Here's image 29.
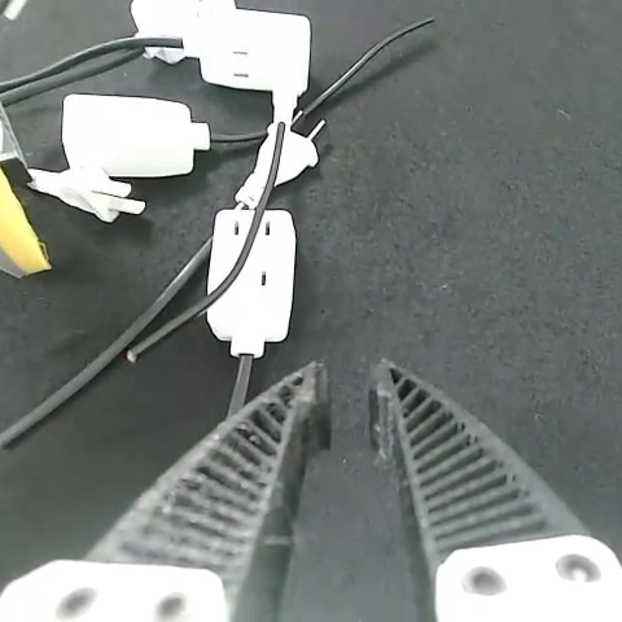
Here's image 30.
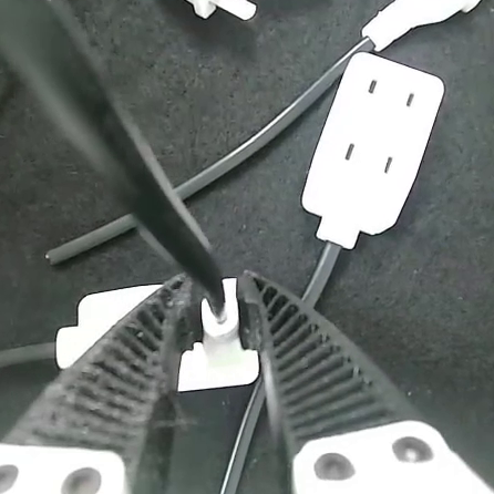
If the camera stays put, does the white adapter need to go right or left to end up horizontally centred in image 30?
Left
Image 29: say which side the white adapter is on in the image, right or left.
Left
